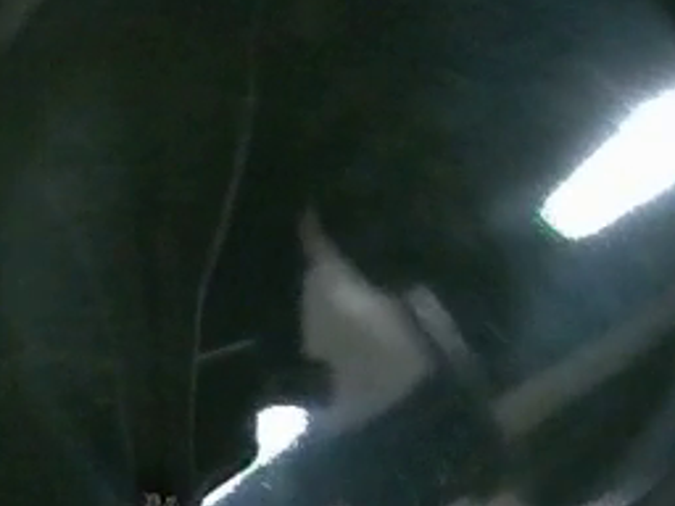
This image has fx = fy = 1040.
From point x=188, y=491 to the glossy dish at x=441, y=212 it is 0.054m.
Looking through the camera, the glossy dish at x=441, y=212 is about 0.146m away.
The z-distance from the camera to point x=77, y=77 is 0.132m.
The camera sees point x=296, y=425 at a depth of 0.151m.
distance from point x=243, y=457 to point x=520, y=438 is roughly 0.041m
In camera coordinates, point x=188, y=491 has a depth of 0.150m.
